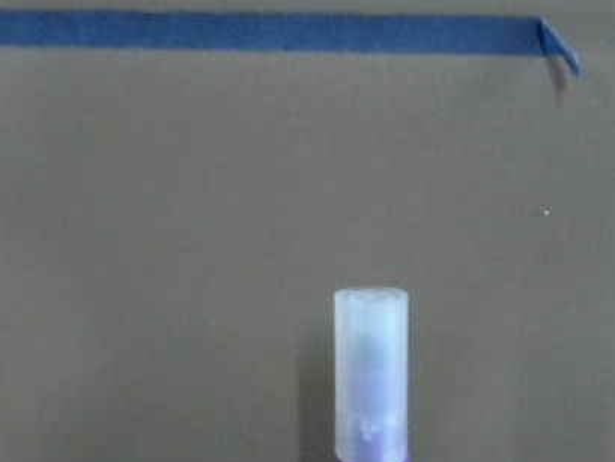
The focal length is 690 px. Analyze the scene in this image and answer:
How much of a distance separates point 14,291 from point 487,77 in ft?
0.468

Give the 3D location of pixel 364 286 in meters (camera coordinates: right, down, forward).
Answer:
(0.016, 0.015, 0.191)

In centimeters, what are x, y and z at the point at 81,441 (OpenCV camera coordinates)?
(-6.4, 6.0, 20.3)

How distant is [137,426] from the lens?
201 millimetres

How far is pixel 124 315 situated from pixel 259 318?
0.038m

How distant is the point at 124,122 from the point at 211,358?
7.0 centimetres

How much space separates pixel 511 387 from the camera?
19.3 centimetres

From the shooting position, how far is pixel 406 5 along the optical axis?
0.586 ft

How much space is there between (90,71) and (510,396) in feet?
0.474

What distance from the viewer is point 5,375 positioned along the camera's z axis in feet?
0.661

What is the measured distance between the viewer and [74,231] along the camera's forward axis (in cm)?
19.4

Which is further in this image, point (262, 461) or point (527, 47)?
point (262, 461)

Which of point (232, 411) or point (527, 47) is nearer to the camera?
point (527, 47)

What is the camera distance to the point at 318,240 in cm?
19.0

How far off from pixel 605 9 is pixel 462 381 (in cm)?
10.5

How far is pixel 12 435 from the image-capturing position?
20.4 cm

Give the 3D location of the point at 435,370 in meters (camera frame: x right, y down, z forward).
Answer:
(0.035, 0.038, 0.193)

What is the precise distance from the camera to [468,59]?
180 mm

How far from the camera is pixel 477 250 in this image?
18.8 centimetres

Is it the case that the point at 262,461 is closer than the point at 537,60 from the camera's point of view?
No

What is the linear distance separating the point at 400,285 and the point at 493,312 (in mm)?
26
